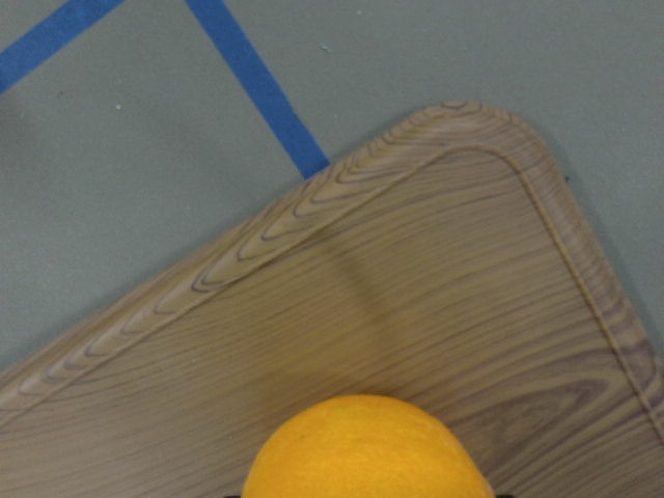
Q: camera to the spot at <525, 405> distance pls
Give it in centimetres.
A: 15.9
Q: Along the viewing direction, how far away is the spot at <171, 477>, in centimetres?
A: 16.2
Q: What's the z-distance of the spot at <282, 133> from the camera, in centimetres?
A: 15.8
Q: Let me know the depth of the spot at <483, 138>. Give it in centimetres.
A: 14.6
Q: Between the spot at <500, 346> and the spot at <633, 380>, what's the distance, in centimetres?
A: 4.6
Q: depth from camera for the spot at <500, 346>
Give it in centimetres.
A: 15.5
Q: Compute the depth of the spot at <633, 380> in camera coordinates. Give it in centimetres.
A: 15.8
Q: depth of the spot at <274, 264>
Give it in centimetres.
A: 15.1
